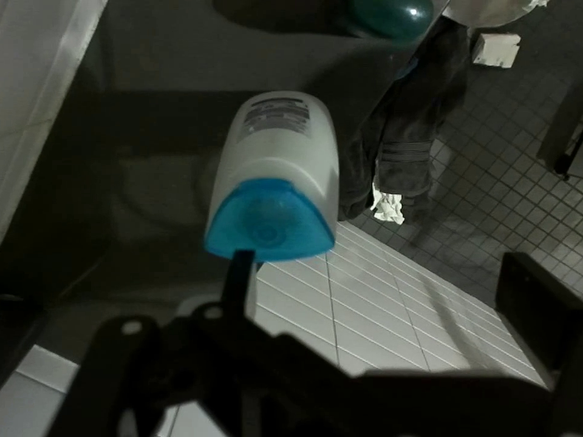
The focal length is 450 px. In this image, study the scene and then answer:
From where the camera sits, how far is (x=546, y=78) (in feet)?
4.234

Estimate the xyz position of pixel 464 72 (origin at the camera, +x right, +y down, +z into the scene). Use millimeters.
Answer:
(489, -414, 1257)

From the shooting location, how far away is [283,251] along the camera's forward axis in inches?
7.25

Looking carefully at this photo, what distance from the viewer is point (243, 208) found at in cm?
17.7

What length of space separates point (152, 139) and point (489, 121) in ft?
4.046

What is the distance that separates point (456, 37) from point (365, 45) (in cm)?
101.0

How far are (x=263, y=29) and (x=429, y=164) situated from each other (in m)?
1.061

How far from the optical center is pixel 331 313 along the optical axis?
0.883m

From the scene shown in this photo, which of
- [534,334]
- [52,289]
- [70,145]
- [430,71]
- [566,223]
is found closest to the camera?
[534,334]

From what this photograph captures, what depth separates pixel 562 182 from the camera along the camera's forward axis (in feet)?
4.628

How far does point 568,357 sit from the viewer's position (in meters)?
0.091

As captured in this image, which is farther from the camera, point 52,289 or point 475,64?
point 475,64

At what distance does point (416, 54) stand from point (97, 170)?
1073 millimetres

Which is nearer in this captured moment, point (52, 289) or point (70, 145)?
point (70, 145)

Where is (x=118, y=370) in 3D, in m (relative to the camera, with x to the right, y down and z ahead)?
(-0.035, 0.031, 0.091)

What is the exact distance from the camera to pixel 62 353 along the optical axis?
0.454 meters

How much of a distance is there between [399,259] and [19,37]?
1344mm

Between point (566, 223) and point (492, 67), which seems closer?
point (492, 67)

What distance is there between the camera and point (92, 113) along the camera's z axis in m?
0.352

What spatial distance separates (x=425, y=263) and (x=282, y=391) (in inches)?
60.50

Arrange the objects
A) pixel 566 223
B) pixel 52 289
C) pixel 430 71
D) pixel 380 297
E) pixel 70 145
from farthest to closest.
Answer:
pixel 566 223, pixel 430 71, pixel 380 297, pixel 52 289, pixel 70 145

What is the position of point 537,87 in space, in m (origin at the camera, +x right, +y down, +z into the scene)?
(0.721, -0.384, 1.300)

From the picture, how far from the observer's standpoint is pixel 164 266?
405 mm
